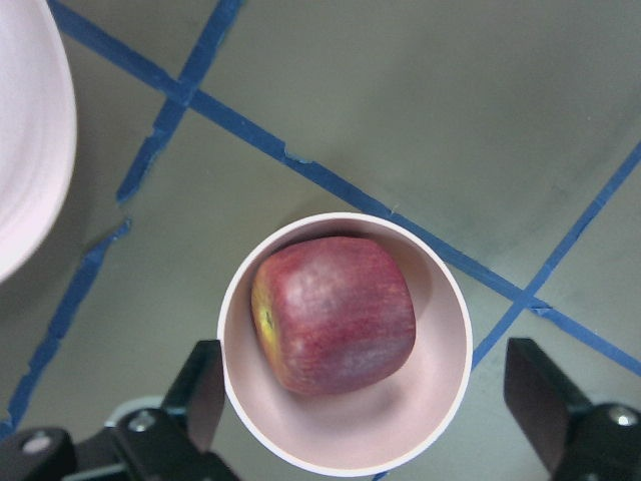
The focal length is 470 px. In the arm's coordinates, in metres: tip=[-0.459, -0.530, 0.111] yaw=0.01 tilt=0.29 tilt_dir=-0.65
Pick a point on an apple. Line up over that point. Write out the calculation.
Apple: at (333, 311)
Spot straight below the gripper: (331, 286)
Gap right in the image ≈ 0.000 m
Gap up in the image ≈ -0.010 m
Image right, in the arm's axes = (cos(yaw), sin(yaw)) = (cos(0.01), sin(0.01)) = (1.000, 0.010)
Image up, in the arm's axes = (-sin(yaw), cos(yaw)) = (-0.010, 1.000)
Move = gap right * image right + gap up * image up = 0.000 * (1.000, 0.010) + (-0.010) * (-0.010, 1.000) = (0.000, -0.010) m
Target = tip + move = (-0.459, -0.530) + (0.000, -0.010) = (-0.459, -0.540) m
Length of the move = sqrt(0.000^2 + (-0.010)^2) = 0.010 m
Lined up already (within 0.02 m)? 0.010 < 0.02, so yes
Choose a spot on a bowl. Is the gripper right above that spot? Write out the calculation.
Bowl: at (366, 431)
Spot straight below the gripper: (331, 286)
Gap right in the image ≈ 0.016 m
Gap up in the image ≈ -0.082 m
Image right, in the arm's axes = (cos(yaw), sin(yaw)) = (cos(0.01), sin(0.01)) = (1.000, 0.010)
Image up, in the arm's axes = (-sin(yaw), cos(yaw)) = (-0.010, 1.000)
Move = gap right * image right + gap up * image up = 0.016 * (1.000, 0.010) + (-0.082) * (-0.010, 1.000) = (0.017, -0.082) m
Target = tip + move = (-0.459, -0.530) + (0.017, -0.082) = (-0.442, -0.612) m
Length of the move = sqrt(0.017^2 + (-0.082)^2) = 0.084 m
Lined up (within 0.02 m)? 0.084 >= 0.02, so no
